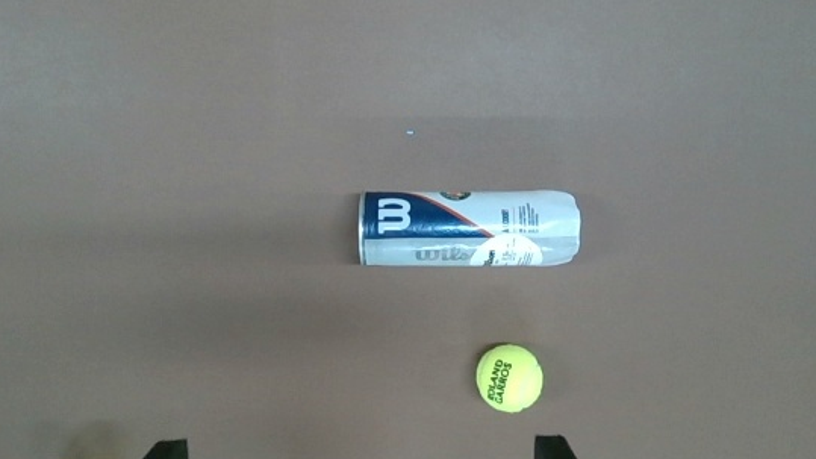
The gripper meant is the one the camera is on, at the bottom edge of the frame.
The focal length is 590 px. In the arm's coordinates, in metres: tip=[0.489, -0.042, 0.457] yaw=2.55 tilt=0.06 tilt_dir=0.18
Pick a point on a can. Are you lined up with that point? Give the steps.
Can: pixel (406, 229)
Spot straight below the gripper: (404, 230)
Error right in the image ≈ 0.002 m
Error up in the image ≈ 0.001 m
Image right, in the arm's axes = (cos(yaw), sin(yaw)) = (cos(2.55), sin(2.55)) = (-0.830, 0.558)
Image up, in the arm's axes = (-sin(yaw), cos(yaw)) = (-0.558, -0.830)
Move = error right × image right + error up × image up = 0.002 × (-0.830, 0.558) + 0.001 × (-0.558, -0.830) = (-0.002, 0.000) m
Goal = tip + move = (0.489, -0.042) + (-0.002, 0.000) = (0.487, -0.042) m
Distance to move = √((-0.002)² + 0.000²) = 0.002 m
Lined up (within 0.02 m)? 0.002 < 0.02, so yes
